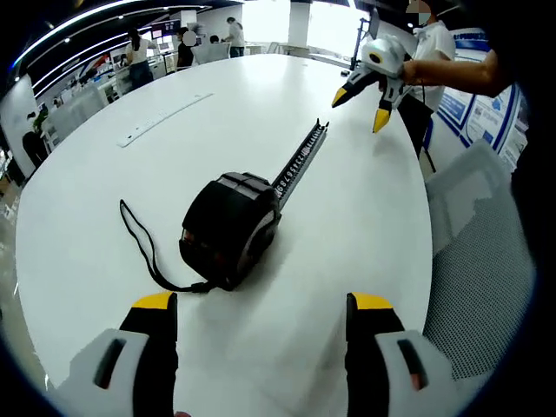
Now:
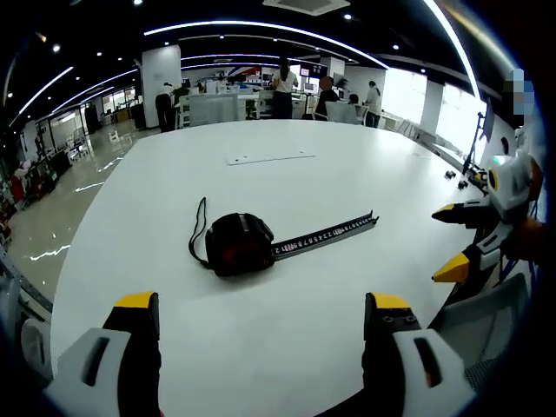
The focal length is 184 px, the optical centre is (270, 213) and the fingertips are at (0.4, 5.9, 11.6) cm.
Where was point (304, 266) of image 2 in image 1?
[307, 206]
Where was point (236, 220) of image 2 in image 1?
[223, 191]
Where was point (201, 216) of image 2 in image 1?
[137, 228]
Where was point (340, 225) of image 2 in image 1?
[302, 145]
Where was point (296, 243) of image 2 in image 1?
[279, 185]
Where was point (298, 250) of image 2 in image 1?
[287, 192]
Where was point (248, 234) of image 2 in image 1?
[260, 200]
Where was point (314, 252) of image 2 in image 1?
[301, 183]
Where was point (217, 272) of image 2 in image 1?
[229, 285]
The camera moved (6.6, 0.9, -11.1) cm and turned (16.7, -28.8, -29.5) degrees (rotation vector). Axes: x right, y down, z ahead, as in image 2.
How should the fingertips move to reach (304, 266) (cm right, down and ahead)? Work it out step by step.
Same point in image 1: (307, 206)
Lens distortion: small
Without the rotation = (307, 206) rotated by (-16.7, 28.8, 29.5) degrees = (408, 321)
Parallax in x = 408 - 304 = 104 px
Pixels from centre = 408 - 270 = 138 px
Depth = (focal length · move right - pixels from centre · move ahead) / parallax = (184 · 6.6 - 138 · (-11.1)) / 104 = (1214.4 - (-1531.8)) / 104 = 2746.2 / 104 = 26.4 cm
Right of the camera ≈ 5.0 cm
Down from the camera ≈ 7.9 cm
From the fingertips = (right, down, depth) - fingertips = (5.0, 7.9, 26.4) - (0.4, 5.9, 11.6) = (4.6, 2.0, 14.8) cm
Between the fingers? no
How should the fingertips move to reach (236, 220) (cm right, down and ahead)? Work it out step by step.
Same point in image 1: (223, 191)
Lens distortion: small
Without the rotation = (223, 191) rotated by (-16.7, 28.8, 29.5) degrees = (317, 247)
Parallax in x = 317 - 236 = 81 px
Pixels from centre = 317 - 270 = 47 px
Depth = (focal length · move right - pixels from centre · move ahead) / parallax = (184 · 6.6 - 47 · (-11.1)) / 81 = (1214.4 - (-521.7)) / 81 = 1736.1 / 81 = 21.4 cm
Right of the camera = (x - centre x) · depth / focal length = (236 - 270) · 21.4 / 184 = -4.0 cm
Down from the camera = (y - centre y) · depth / focal length = (220 - 213) · 21.4 / 184 = 0.8 cm
From the fingertips = (right, down, depth) - fingertips = (-4.0, 0.8, 21.4) - (0.4, 5.9, 11.6) = (-4.4, -5.1, 9.8) cm
Between the fingers? no
